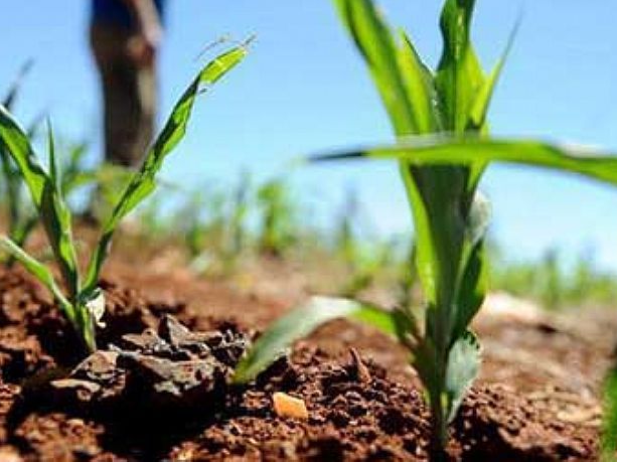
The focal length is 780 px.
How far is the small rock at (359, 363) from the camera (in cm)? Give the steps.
Edge pixels: (352, 347), (366, 383)
True size ~ 5.9 cm
Size in the image = sqrt((366 - 352)**2 + (383 - 347)**2) = 39 px
Depth = focal length * true size / size in the image = 780 * 5.9 / 39 = 118.0 cm
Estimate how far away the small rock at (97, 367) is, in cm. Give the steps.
Edge pixels: (71, 371), (115, 371)
True size ~ 5.8 cm
Size in the image = 115 - 71 = 44 px
Depth = focal length * true size / size in the image = 780 * 5.8 / 44 = 102.8 cm
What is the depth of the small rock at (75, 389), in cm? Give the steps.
Edge pixels: (49, 384), (98, 393)
True size ~ 6.3 cm
Size in the image = sqrt((98 - 49)**2 + (393 - 384)**2) = 50 px
Depth = focal length * true size / size in the image = 780 * 6.3 / 50 = 98.3 cm
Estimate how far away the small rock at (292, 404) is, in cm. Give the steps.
Edge pixels: (272, 402), (308, 411)
True size ~ 5.0 cm
Size in the image = sqrt((308 - 272)**2 + (411 - 402)**2) = 37 px
Depth = focal length * true size / size in the image = 780 * 5.0 / 37 = 105.4 cm
